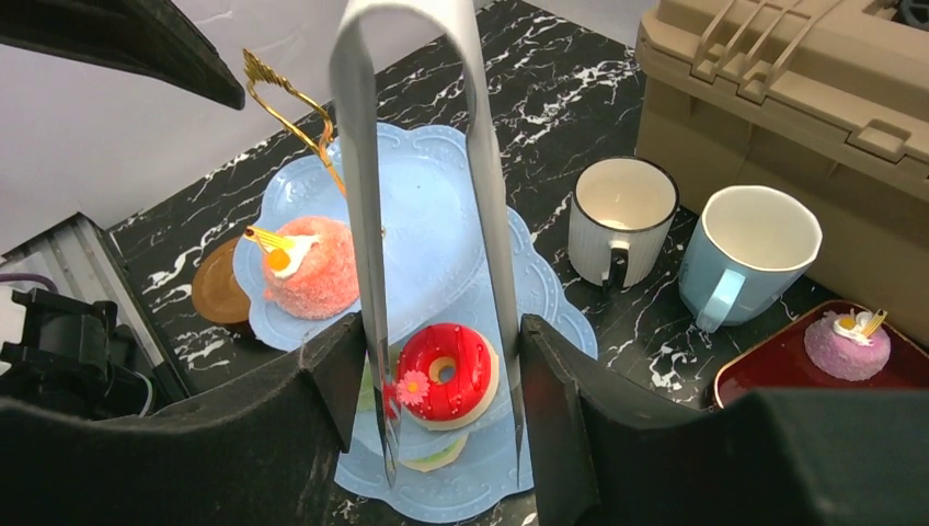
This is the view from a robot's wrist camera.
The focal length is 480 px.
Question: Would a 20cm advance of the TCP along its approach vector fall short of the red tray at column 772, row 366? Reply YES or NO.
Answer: NO.

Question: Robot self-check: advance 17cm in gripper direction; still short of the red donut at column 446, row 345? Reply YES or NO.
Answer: NO.

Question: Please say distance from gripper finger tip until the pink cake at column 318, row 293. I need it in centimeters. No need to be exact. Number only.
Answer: 11

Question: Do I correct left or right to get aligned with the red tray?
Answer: right

